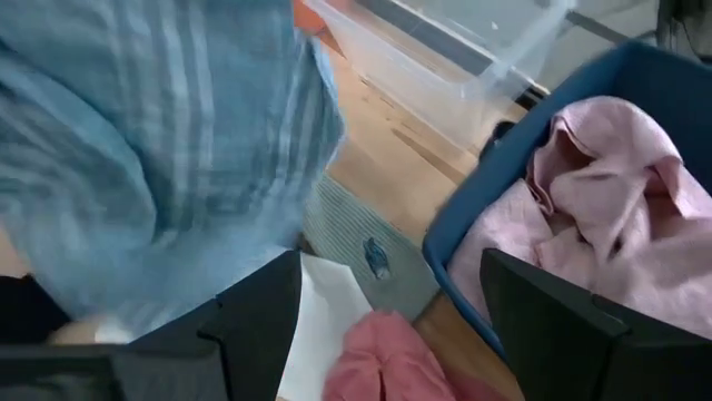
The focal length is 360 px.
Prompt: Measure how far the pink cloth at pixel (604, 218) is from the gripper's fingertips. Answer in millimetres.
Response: The fingertips are 235mm from the pink cloth at pixel (604, 218).

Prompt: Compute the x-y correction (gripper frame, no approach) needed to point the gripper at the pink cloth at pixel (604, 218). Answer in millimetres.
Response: The alignment correction needed for the pink cloth at pixel (604, 218) in the end effector's frame is 171mm to the right and 53mm down.

